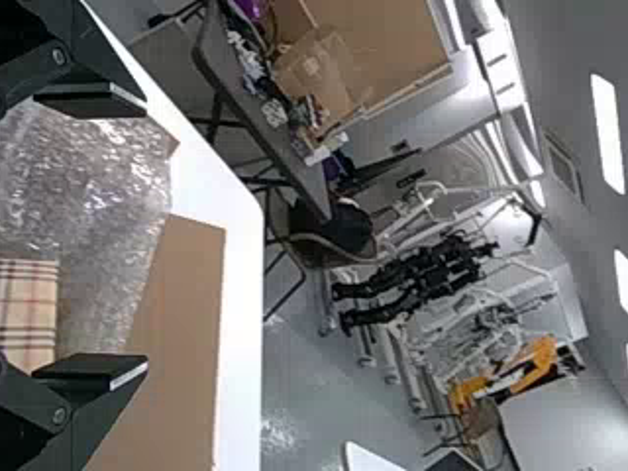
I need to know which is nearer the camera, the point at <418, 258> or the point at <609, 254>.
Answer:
The point at <418, 258>.
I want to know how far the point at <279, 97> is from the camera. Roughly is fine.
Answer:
177 centimeters.
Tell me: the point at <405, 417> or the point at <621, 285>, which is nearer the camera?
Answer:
The point at <405, 417>.
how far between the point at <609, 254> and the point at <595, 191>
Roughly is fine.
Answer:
105 centimeters.
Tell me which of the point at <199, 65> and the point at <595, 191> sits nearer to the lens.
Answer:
The point at <199, 65>.
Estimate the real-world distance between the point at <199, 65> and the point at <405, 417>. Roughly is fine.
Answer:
373 centimeters.
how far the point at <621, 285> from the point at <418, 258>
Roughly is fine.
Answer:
382 centimeters.
